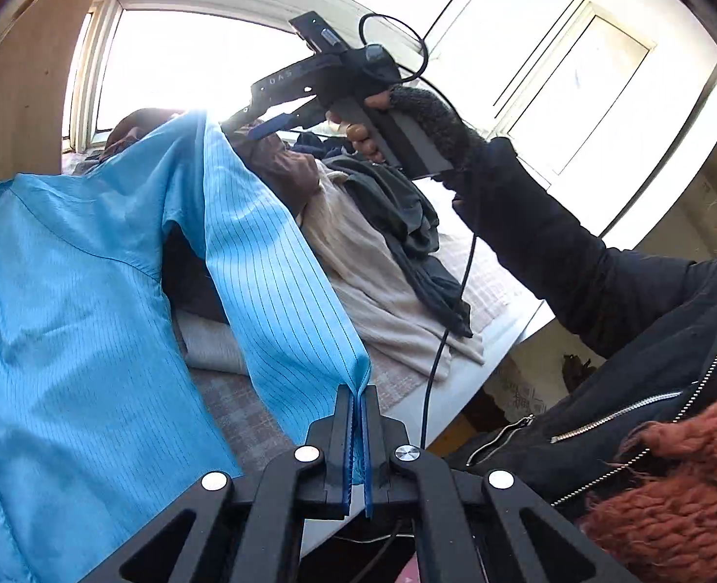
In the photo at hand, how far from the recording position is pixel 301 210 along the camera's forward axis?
1.235 ft

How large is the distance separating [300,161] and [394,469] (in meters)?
0.380

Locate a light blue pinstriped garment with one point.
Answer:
[70, 277]

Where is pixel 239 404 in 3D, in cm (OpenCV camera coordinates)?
(-12.2, 11.3, 27.3)

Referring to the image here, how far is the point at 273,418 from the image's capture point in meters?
0.280

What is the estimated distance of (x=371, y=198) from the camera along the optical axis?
1.450 ft

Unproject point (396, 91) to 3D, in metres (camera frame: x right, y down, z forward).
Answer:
(0.033, -0.180, 0.225)

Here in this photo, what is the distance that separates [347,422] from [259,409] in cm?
22.5

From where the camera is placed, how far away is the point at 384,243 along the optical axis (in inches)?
17.48

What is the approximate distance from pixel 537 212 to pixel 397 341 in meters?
0.245

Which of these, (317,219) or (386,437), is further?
(317,219)

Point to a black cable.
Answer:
[436, 364]

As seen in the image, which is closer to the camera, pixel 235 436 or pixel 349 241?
pixel 235 436

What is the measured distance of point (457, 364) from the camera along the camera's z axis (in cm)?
46.2

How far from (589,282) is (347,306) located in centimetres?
30.8

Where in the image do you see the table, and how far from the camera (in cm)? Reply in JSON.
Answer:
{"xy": [246, 413], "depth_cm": 27.0}

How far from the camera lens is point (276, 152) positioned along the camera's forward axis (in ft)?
1.143

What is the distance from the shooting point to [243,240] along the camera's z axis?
157 millimetres

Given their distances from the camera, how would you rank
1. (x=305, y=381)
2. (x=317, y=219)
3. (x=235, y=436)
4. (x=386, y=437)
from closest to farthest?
(x=386, y=437), (x=305, y=381), (x=235, y=436), (x=317, y=219)

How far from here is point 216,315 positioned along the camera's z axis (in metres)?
0.313
